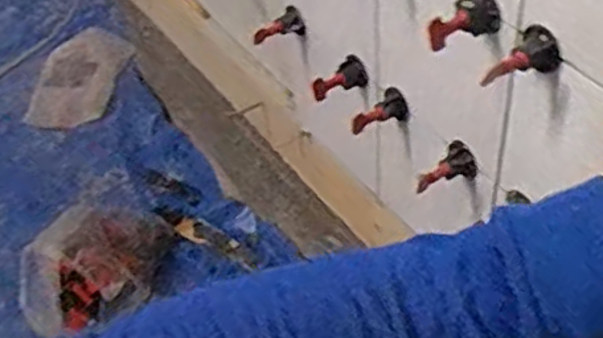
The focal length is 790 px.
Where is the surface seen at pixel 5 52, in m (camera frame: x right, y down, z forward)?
(-0.616, -0.247, 1.710)

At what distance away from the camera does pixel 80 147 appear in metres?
1.45

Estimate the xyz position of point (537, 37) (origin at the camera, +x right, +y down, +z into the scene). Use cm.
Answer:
(14.9, -8.3, 48.3)

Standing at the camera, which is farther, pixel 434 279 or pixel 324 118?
pixel 324 118

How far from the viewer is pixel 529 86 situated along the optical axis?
1.708 ft

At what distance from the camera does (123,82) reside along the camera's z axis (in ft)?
4.80

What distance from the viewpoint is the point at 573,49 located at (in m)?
0.47

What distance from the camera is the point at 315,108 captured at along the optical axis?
87.2cm

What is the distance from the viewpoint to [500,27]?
0.51 m

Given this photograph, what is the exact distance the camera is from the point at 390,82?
0.67m

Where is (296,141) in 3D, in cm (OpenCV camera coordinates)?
(-0.5, -3.2, 92.5)

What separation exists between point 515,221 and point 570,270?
3.3 centimetres

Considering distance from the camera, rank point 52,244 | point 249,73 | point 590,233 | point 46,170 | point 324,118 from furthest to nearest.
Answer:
point 46,170
point 52,244
point 249,73
point 324,118
point 590,233

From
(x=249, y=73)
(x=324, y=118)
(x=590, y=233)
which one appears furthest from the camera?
(x=249, y=73)

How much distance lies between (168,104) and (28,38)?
1.494ft

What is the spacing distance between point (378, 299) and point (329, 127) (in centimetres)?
54.6

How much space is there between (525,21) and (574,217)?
196mm

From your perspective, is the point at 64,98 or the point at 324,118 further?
the point at 64,98

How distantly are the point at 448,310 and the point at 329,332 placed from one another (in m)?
0.05

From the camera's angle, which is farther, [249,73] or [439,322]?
[249,73]

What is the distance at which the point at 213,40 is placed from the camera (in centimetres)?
101.3

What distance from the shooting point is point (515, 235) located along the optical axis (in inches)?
13.03

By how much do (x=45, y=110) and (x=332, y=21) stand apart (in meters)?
0.87
